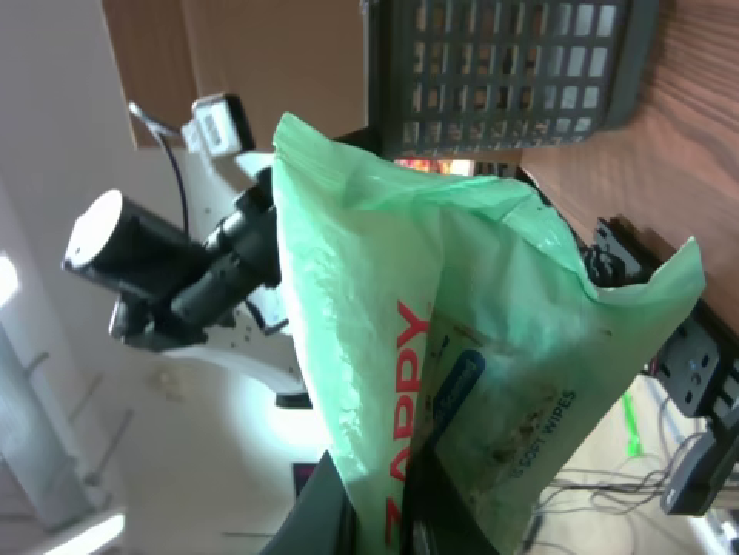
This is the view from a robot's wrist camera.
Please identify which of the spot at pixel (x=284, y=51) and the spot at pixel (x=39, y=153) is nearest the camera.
I'd say the spot at pixel (x=284, y=51).
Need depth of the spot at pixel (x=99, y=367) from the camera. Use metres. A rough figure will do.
3.0 meters from the camera.
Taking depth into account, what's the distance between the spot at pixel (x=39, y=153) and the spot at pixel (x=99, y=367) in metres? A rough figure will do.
1.3 meters
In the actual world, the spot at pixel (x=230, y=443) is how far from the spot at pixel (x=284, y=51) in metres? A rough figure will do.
It's about 2.8 meters.
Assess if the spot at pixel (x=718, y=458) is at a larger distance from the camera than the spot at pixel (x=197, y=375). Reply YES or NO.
NO
